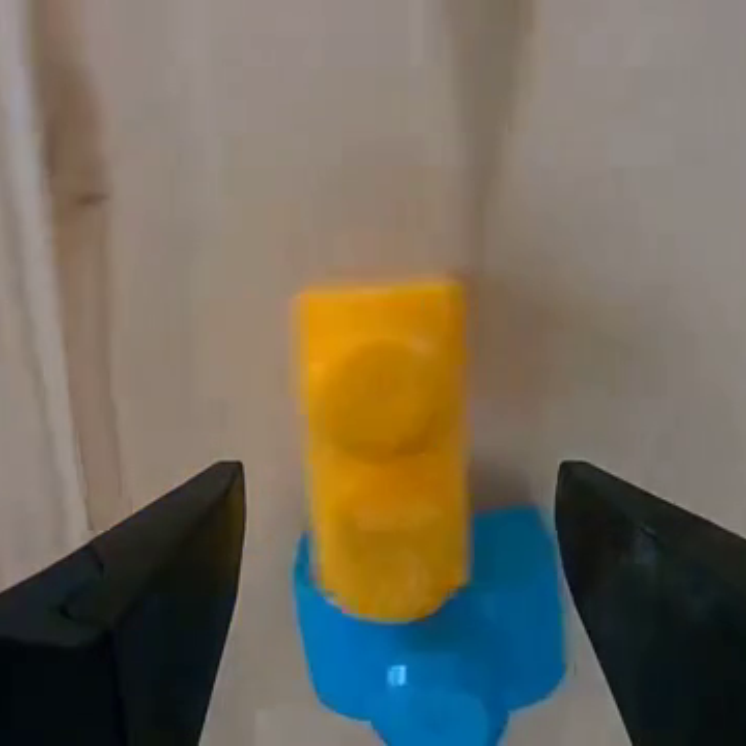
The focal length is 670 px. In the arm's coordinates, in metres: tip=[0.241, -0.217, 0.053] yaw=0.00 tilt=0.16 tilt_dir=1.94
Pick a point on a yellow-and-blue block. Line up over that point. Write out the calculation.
Yellow-and-blue block: at (394, 488)
Where the gripper would land: (405, 461)
Offset right in the image ≈ -0.002 m
Offset up in the image ≈ -0.006 m
Image right, in the arm's axes = (cos(yaw), sin(yaw)) = (cos(0.00), sin(0.00)) = (1.000, 0.000)
Image up, in the arm's axes = (-sin(yaw), cos(yaw)) = (0.000, 1.000)
Move = offset right × image right + offset up × image up = -0.002 × (1.000, 0.000) + (-0.006) × (0.000, 1.000) = (-0.002, -0.006) m
Goal = tip + move = (0.241, -0.217) + (-0.002, -0.006) = (0.239, -0.223) m
Length of the move = √((-0.002)² + (-0.006)²) = 0.006 m
Lined up before the move (within 0.02 m)? 0.006 < 0.02, so yes
